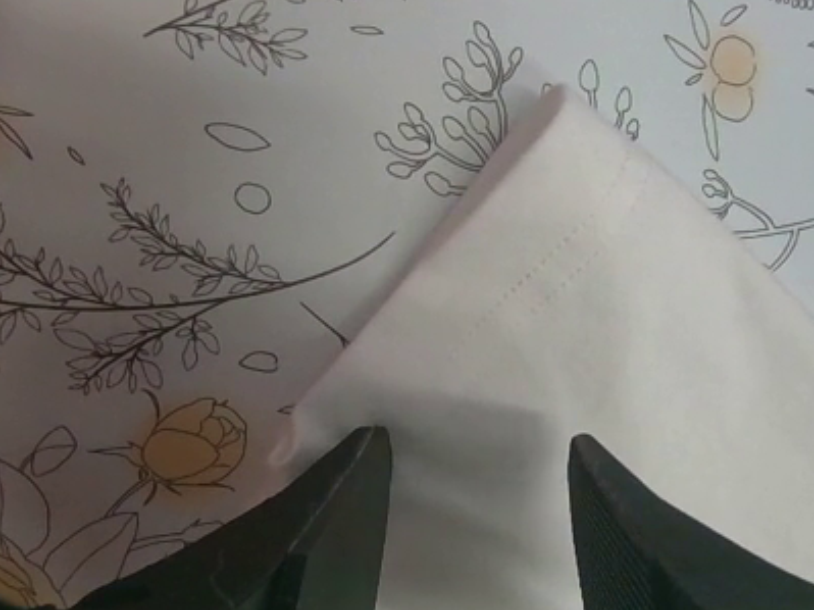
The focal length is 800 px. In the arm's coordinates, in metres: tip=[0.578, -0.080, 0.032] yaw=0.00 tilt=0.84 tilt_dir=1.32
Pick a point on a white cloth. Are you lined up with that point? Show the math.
White cloth: at (580, 298)
Going straight down, the gripper lands at: (461, 440)
Error right in the picture: about 0.023 m
Error up in the picture: about 0.028 m
Picture right, in the arm's axes = (cos(yaw), sin(yaw)) = (cos(0.00), sin(0.00)) = (1.000, 0.000)
Picture up, in the arm's axes = (-sin(yaw), cos(yaw)) = (0.000, 1.000)
Move = error right * picture right + error up * picture up = 0.023 * (1.000, 0.000) + 0.028 * (0.000, 1.000) = (0.023, 0.028) m
New position = tip + move = (0.578, -0.080) + (0.023, 0.028) = (0.601, -0.052) m
Distance to move = sqrt(0.023^2 + 0.028^2) = 0.036 m
Lined up (within 0.02 m)? 0.036 >= 0.02, so no
